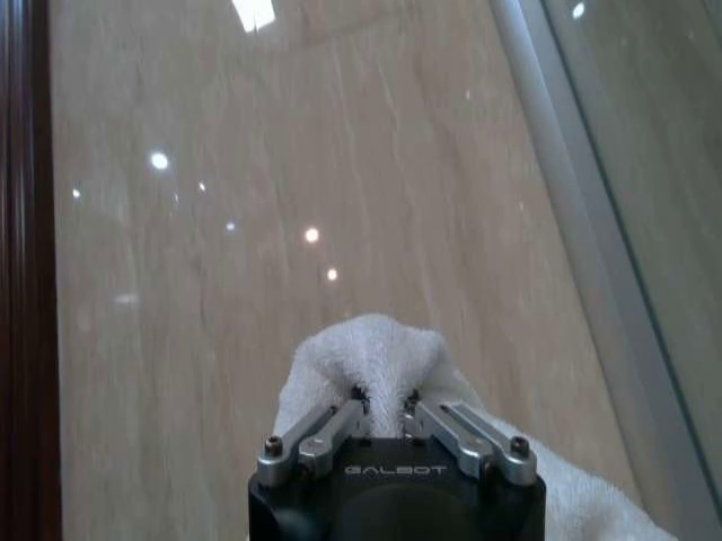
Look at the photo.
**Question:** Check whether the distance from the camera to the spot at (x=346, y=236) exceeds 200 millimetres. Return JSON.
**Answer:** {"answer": true}

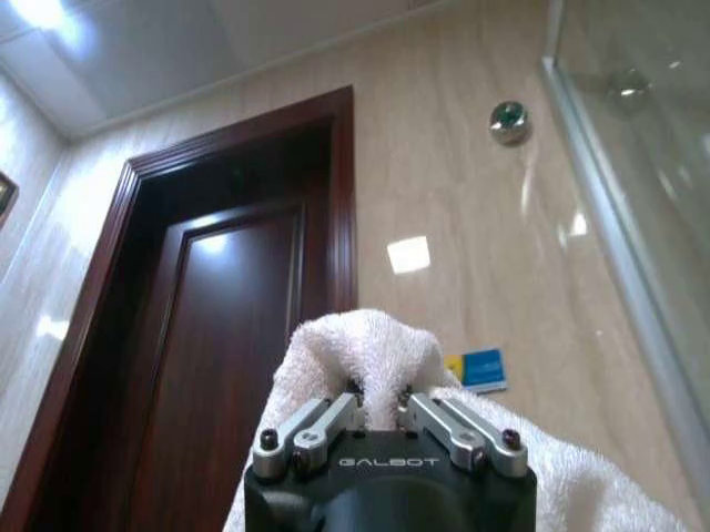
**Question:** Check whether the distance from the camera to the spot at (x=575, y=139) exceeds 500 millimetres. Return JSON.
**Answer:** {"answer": true}

